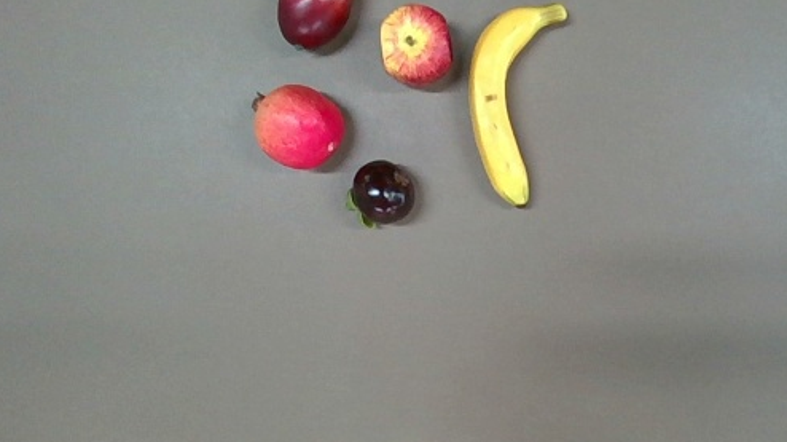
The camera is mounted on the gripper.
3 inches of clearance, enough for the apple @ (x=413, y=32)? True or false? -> true
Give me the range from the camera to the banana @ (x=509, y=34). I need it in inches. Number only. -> 22.4
